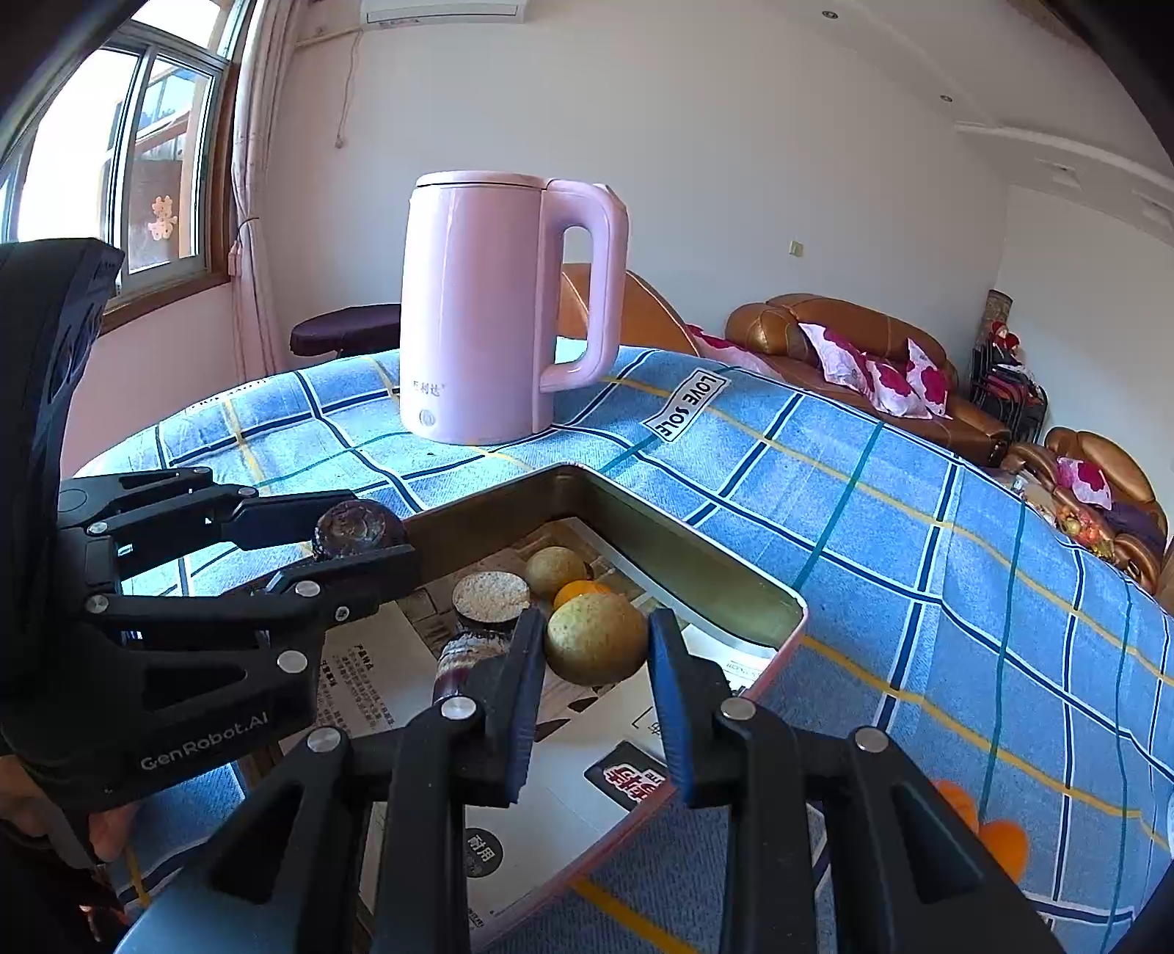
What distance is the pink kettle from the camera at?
I'd estimate 0.282 meters.
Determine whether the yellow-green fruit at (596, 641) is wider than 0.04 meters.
no
